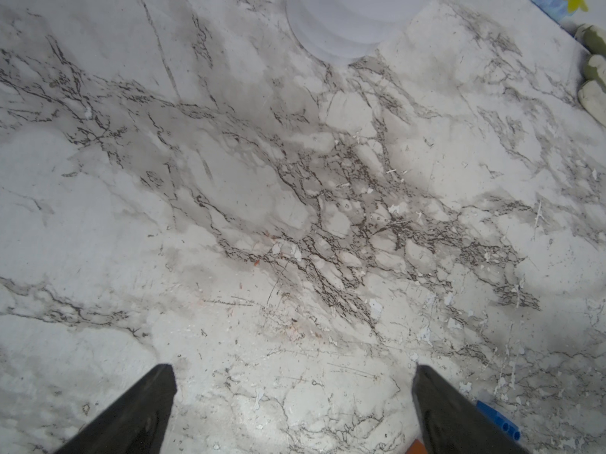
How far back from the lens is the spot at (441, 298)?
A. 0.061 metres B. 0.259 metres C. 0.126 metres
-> B.
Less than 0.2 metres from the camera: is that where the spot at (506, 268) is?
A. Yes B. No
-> B.
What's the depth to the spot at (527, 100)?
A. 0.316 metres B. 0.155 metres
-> A.
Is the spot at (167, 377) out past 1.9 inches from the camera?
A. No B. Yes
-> B.
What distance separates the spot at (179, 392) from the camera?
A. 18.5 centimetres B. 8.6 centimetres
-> A.
